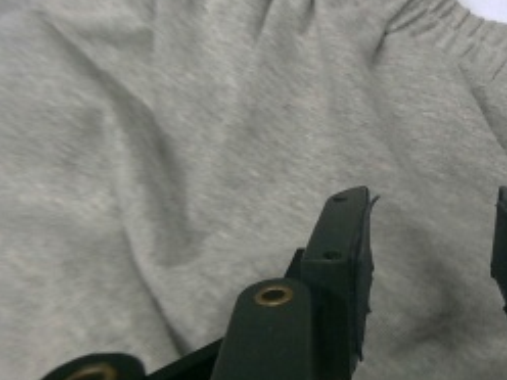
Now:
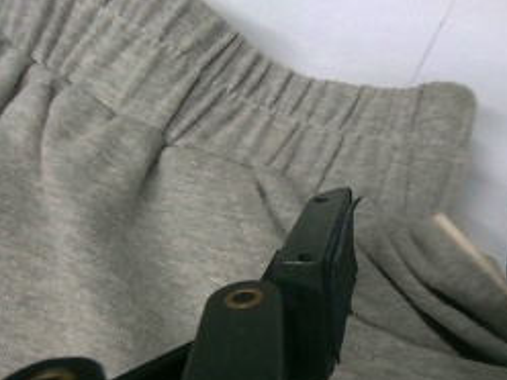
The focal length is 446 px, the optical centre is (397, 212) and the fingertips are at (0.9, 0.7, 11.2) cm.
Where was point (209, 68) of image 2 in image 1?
out of view
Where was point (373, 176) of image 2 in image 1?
out of view
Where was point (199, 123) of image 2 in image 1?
[409, 25]
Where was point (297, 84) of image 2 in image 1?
[472, 20]
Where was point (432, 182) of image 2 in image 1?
out of view
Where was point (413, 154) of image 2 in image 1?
out of view
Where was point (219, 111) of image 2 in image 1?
[422, 22]
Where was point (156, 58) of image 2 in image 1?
out of view
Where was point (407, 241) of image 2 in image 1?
out of view
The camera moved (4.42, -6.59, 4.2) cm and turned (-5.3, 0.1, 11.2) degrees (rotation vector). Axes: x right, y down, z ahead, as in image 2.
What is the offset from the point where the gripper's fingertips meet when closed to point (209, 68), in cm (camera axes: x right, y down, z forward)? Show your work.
Same point in image 1: out of view, so can't triangulate
Depth ≈ 14.6 cm
Right of the camera = (x − centre x) × depth ÷ focal length = (209 − 397) × 14.6 ÷ 446 = -6.2 cm
Down from the camera = (y − centre y) × depth ÷ focal length = (68 − 212) × 14.6 ÷ 446 = -4.7 cm
Offset = (right, down, depth) − fingertips = (-6.2, -4.7, 14.6) − (0.9, 0.7, 11.2) = (-7.1, -5.4, 3.4) cm
Between the fingers? no
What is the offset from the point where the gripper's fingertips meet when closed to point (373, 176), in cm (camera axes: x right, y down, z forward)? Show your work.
Same point in image 1: out of view, so can't triangulate
Depth ≈ 12.8 cm
Right of the camera = (x − centre x) × depth ÷ focal length = (373 − 397) × 12.8 ÷ 446 = -0.7 cm
Down from the camera = (y − centre y) × depth ÷ focal length = (176 − 212) × 12.8 ÷ 446 = -1.0 cm
Offset = (right, down, depth) − fingertips = (-0.7, -1.0, 12.8) − (0.9, 0.7, 11.2) = (-1.6, -1.7, 1.6) cm
Between the fingers? no
